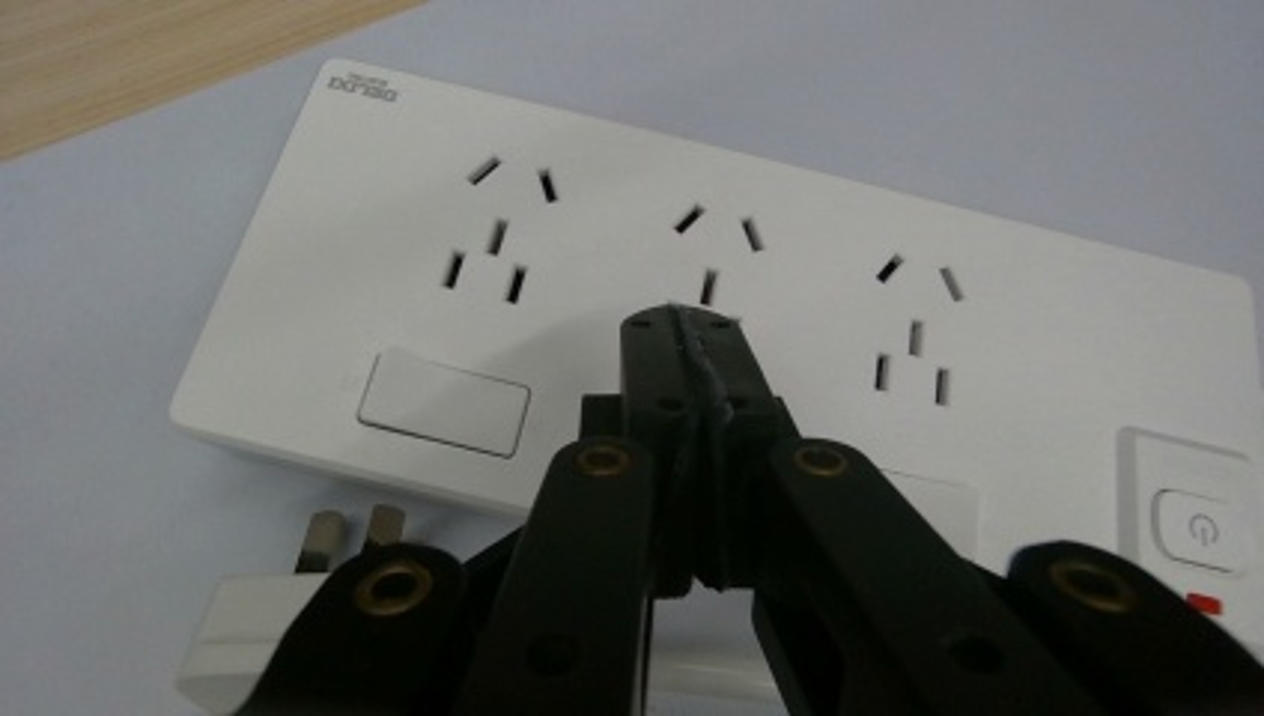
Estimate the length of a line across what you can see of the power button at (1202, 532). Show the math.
Real span ≈ 1.3 cm
Endpoints: (1195, 561), (1210, 500)
Span in pixels = √((1210 - 1195)² + (561 - 500)²) = 63 px
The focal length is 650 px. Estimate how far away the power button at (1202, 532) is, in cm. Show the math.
Distance = focal length · real span / span in pixels = 650 · 1.3 / 63 = 13.4 cm
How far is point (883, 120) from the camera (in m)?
0.18
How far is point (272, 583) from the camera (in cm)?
10.4
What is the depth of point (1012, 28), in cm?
19.4
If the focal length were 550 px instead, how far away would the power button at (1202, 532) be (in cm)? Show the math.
Distance = focal length · real span / span in pixels = 550 · 1.3 / 63 = 11.3 cm
